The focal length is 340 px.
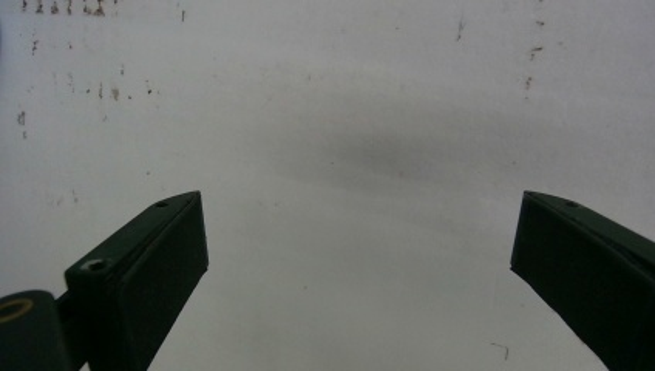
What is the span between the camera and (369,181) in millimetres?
144

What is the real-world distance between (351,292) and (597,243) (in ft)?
0.34

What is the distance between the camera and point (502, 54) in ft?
0.41

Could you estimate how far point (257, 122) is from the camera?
0.510 feet

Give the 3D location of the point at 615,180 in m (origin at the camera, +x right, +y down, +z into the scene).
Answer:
(0.102, -0.002, 0.118)

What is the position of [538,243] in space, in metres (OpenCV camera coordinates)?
(0.052, 0.014, 0.083)

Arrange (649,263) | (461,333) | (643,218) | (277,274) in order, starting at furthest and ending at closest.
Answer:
(277,274) > (461,333) > (643,218) > (649,263)

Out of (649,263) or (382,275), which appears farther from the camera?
(382,275)

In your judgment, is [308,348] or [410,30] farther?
[308,348]

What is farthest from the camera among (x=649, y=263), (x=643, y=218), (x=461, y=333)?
(x=461, y=333)

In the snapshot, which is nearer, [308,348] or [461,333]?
[461,333]

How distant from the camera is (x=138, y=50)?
170 millimetres

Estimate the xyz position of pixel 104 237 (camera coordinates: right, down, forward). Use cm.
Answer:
(-12.8, 3.0, 19.2)

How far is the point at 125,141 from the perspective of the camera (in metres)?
0.18

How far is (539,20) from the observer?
119 mm

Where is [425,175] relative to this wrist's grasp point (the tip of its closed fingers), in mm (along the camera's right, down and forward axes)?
(31, -10, 25)

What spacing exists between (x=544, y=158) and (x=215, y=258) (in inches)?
6.04

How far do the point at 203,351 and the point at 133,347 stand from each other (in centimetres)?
13.7

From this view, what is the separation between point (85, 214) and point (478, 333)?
21.6cm

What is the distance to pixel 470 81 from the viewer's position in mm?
128

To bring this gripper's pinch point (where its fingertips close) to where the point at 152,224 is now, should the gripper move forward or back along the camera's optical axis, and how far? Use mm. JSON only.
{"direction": "back", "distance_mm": 37}

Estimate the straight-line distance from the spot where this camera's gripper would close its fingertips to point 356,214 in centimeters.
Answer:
3.6

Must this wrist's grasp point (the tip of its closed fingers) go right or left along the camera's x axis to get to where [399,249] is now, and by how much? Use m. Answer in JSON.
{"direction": "right", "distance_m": 0.022}

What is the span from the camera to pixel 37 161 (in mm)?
200

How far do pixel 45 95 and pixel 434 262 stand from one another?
0.753ft

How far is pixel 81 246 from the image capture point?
0.20m

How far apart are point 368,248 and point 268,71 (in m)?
0.09
